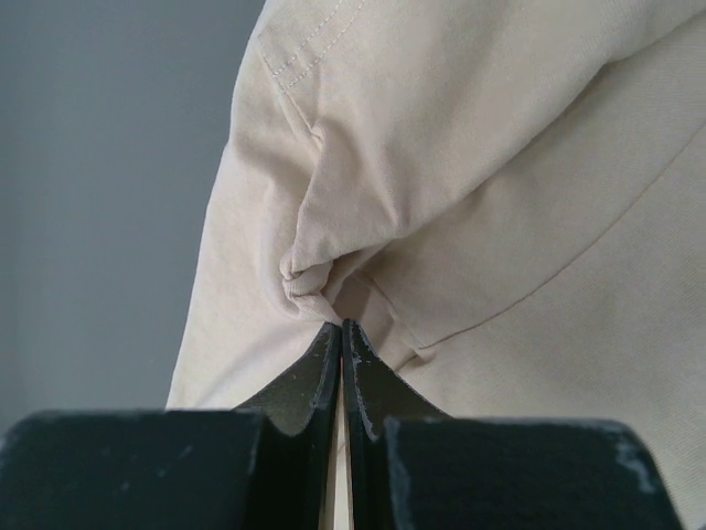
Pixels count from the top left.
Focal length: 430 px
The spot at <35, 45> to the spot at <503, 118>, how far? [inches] 11.2 inches
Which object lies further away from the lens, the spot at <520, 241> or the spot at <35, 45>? the spot at <35, 45>
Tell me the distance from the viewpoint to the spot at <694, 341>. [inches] 4.8 inches
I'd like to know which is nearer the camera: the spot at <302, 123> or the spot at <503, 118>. the spot at <503, 118>
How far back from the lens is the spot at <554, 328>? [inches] 5.6 inches
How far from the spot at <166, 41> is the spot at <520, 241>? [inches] 7.3 inches
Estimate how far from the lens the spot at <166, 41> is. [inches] 8.0 inches
